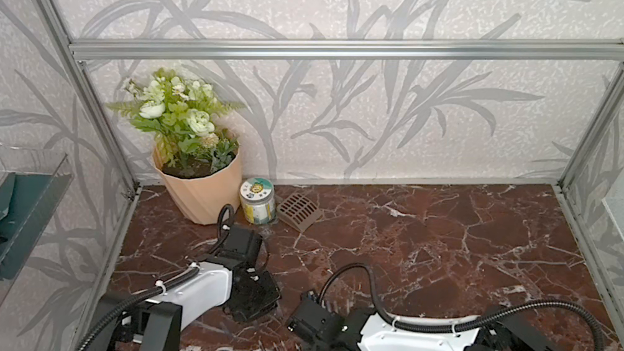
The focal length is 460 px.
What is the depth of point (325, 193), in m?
1.209
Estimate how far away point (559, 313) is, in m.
0.987
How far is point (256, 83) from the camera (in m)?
1.047
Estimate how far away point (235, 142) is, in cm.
106.7
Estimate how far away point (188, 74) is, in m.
1.028
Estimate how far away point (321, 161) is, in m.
1.227
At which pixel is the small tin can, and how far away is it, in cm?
(257, 193), 109.8 cm
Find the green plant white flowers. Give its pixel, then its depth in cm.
(191, 141), 100.2 cm
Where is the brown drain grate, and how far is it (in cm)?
(296, 208), 114.7 cm
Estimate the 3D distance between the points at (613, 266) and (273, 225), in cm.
82.5
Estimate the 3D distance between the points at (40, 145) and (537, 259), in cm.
110.5
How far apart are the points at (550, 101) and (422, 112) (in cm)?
30.1
